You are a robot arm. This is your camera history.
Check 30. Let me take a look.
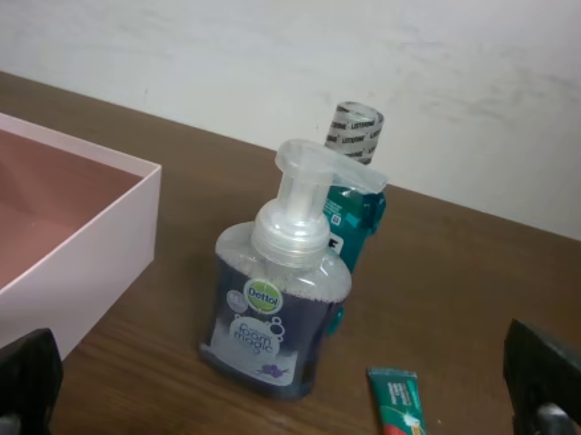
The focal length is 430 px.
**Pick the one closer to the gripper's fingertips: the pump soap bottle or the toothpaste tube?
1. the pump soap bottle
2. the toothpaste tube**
1

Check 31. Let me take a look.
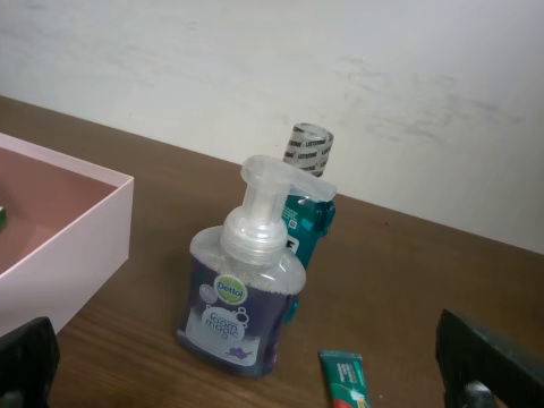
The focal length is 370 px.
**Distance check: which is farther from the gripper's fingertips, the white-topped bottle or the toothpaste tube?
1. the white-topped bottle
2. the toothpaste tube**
2

